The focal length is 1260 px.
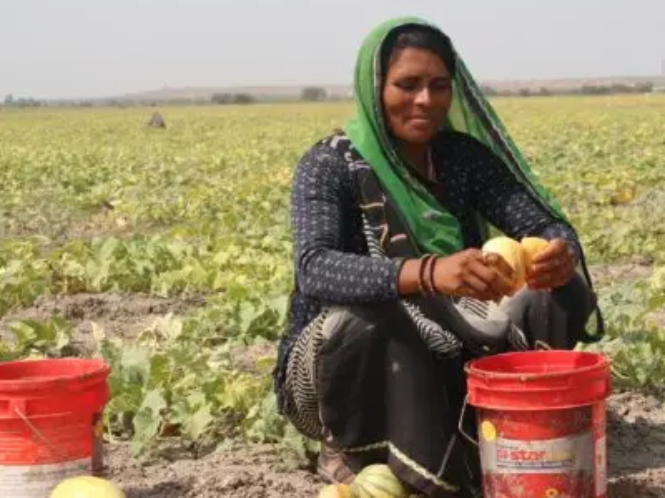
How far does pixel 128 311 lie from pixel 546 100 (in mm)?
63922

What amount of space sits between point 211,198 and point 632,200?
165 inches

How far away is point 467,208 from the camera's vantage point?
4.10 metres

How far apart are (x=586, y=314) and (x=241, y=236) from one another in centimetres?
537

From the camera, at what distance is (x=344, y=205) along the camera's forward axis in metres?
3.82

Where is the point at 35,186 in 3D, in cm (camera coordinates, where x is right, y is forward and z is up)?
(-377, 1640, 80)

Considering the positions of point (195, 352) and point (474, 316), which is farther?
point (195, 352)

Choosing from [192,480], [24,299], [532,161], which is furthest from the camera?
[532,161]

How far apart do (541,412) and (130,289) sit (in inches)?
186

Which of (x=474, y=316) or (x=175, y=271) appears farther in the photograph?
(x=175, y=271)

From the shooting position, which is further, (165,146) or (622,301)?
(165,146)

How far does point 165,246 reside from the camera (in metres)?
8.40

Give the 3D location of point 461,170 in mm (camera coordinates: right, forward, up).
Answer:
(419, 4093, 257)

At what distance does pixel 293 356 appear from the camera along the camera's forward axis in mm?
3820

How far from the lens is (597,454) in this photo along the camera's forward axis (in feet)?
11.1

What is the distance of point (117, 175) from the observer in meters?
17.5

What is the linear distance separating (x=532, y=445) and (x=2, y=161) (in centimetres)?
1883

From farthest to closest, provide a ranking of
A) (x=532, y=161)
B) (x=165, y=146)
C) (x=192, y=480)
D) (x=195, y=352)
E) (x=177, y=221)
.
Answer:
(x=165, y=146)
(x=532, y=161)
(x=177, y=221)
(x=195, y=352)
(x=192, y=480)

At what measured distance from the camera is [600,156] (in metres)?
17.6

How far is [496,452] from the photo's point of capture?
131 inches

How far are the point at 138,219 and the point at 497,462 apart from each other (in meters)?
9.13

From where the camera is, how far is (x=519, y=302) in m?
3.79

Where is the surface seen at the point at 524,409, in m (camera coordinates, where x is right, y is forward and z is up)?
(0.50, 3.26, -0.42)
